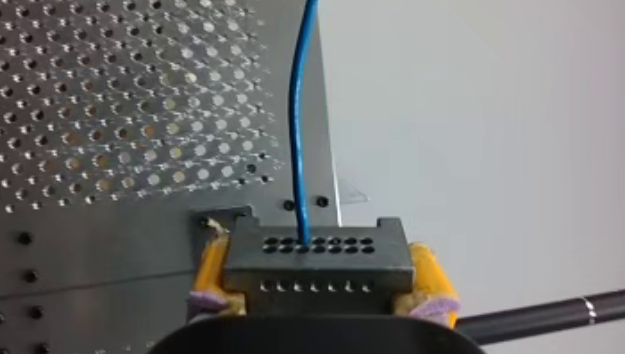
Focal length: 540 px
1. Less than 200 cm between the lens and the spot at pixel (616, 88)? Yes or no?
yes
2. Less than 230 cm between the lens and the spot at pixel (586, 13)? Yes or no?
yes
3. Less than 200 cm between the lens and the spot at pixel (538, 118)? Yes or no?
yes
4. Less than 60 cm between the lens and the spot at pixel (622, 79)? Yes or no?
no
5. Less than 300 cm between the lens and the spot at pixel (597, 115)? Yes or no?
yes
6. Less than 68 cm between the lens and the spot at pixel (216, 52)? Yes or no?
yes
